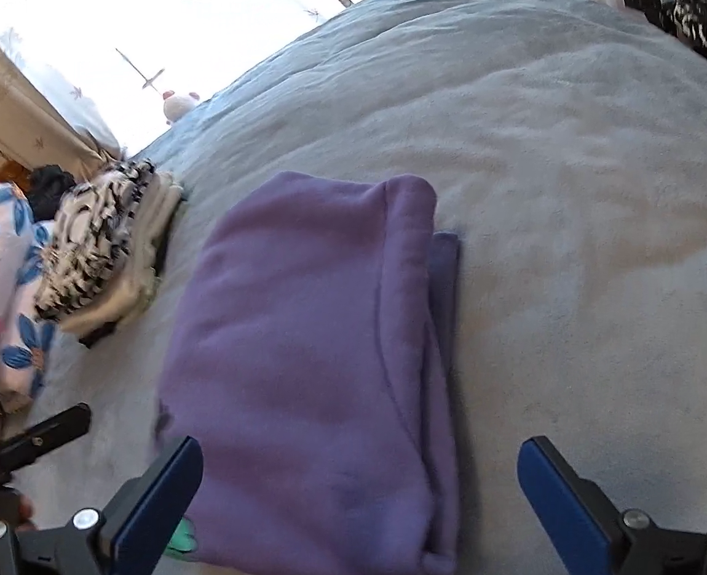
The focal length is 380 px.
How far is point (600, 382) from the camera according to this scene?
18.4cm

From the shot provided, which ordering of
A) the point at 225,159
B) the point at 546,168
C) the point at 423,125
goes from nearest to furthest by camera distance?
the point at 546,168 < the point at 423,125 < the point at 225,159

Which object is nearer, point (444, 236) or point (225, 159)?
point (444, 236)

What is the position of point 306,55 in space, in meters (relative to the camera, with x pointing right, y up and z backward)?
(-0.116, 0.574, -0.797)

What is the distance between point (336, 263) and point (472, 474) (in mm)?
160

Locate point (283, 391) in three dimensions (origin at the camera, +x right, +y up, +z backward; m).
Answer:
(-0.040, -0.059, -0.207)

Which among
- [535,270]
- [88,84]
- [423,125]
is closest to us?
[535,270]

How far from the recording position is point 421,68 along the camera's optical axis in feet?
1.615

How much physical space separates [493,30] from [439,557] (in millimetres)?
658

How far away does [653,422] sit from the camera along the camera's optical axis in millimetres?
153

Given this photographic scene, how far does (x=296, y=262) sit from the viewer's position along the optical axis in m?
0.258

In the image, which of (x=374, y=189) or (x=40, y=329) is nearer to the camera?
(x=374, y=189)

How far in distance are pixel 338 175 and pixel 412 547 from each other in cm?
38.9

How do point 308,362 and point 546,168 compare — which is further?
point 546,168

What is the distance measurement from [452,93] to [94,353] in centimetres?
72.6

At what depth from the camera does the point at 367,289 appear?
0.236 meters

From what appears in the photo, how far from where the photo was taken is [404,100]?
464mm

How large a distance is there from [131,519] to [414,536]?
137mm

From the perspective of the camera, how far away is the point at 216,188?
23.87 inches

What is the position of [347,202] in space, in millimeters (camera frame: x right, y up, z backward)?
(-5, 62, -270)

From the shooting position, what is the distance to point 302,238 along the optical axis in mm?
269

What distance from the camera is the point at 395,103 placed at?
0.469 metres

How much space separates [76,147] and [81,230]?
97.0cm
